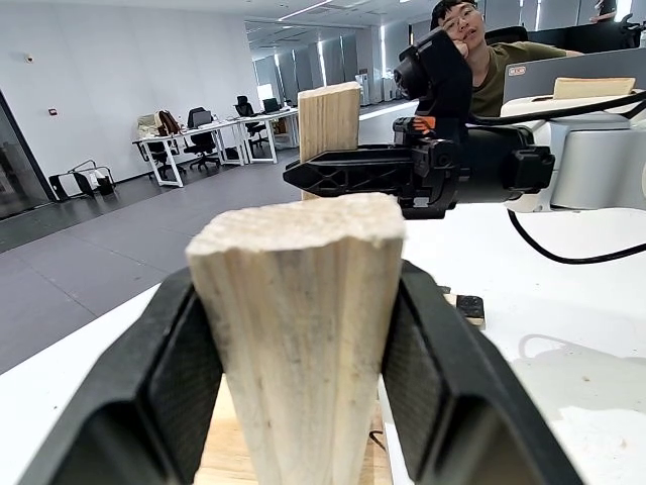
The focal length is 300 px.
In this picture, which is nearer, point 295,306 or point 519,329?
point 295,306

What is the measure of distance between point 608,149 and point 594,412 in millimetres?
192

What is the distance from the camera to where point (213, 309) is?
6.7 cm

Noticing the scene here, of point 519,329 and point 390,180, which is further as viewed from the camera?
point 519,329

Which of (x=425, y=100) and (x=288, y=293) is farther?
(x=425, y=100)

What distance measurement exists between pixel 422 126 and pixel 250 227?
151 mm

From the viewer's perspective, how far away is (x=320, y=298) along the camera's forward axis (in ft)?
0.217

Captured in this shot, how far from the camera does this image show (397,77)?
191mm

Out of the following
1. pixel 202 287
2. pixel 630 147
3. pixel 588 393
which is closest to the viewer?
pixel 202 287

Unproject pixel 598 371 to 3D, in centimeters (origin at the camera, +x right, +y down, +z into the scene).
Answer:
(23.6, 9.8, 25.9)

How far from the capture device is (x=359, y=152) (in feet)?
0.606

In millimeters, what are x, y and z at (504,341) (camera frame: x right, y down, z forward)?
(183, 84, 304)

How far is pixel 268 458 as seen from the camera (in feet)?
0.309

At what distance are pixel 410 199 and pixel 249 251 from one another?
15.4 centimetres

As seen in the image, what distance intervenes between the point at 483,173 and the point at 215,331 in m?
0.184

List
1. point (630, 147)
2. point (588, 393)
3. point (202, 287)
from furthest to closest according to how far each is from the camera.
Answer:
point (588, 393), point (630, 147), point (202, 287)

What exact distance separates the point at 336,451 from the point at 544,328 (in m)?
0.311

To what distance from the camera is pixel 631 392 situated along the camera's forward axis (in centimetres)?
23.7

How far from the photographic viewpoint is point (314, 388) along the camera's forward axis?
79 millimetres

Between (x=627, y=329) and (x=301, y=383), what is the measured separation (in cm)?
36.9

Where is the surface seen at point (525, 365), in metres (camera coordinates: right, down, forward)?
(0.185, 0.098, 0.276)

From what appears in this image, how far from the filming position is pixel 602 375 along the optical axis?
25.5cm

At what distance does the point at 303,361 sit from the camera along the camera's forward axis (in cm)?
7.5
